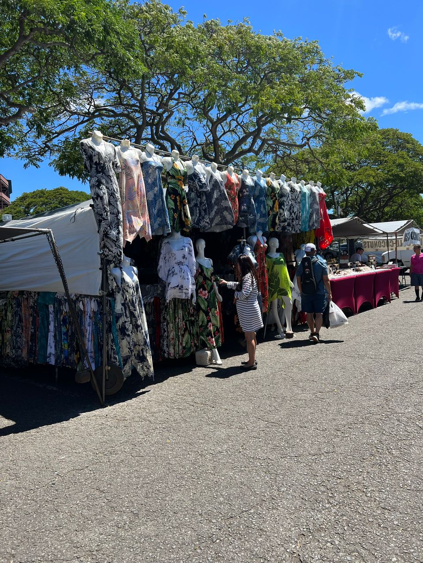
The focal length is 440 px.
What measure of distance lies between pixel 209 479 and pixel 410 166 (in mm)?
31055

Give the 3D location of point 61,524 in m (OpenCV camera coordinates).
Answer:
(-0.95, 1.55, 2.82)

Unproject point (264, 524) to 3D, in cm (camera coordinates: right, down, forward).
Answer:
(32, 148, 268)

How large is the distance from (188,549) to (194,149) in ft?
56.9

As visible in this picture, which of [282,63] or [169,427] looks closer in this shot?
[169,427]

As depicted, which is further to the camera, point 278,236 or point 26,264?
point 278,236

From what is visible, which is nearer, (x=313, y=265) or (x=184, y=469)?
(x=184, y=469)

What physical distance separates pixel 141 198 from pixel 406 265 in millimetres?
23222

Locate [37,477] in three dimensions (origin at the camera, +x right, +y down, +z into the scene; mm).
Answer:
(-1378, 1549, 3498)

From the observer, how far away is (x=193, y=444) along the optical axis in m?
3.85

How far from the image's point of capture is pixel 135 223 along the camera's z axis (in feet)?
17.6

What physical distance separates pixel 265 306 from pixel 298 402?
3336mm

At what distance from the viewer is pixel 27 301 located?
6.62 meters

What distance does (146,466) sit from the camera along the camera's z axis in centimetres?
352

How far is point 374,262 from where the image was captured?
1321cm

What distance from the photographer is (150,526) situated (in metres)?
2.73

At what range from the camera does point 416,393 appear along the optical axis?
4.75 meters

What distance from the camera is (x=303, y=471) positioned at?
3.27m

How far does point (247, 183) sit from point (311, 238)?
2801 mm

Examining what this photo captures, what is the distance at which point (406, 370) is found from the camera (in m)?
5.63

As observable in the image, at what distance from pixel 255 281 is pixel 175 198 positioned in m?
1.61

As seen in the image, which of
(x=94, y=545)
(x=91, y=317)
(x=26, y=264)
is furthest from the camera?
(x=26, y=264)

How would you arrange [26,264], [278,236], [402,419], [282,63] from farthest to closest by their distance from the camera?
[282,63]
[278,236]
[26,264]
[402,419]
